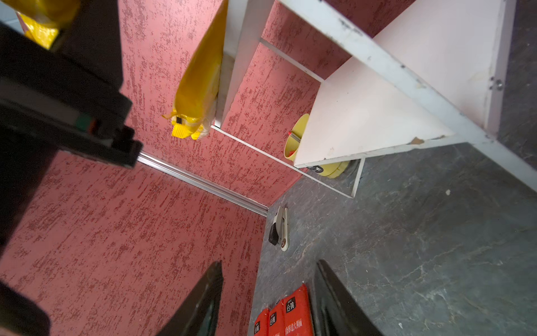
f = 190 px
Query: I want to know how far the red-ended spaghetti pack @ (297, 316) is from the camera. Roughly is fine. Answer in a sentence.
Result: Its depth is about 40 centimetres.
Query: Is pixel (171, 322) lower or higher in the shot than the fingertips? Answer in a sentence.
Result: In the shot, pixel (171, 322) appears lower than the fingertips.
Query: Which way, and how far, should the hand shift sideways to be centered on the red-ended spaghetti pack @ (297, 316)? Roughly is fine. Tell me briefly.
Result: Best guess: 7 centimetres right.
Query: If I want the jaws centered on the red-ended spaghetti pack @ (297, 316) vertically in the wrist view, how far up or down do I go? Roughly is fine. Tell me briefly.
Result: 36 centimetres down relative to the gripper axis.
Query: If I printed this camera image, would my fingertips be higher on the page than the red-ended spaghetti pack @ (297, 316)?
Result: Yes.
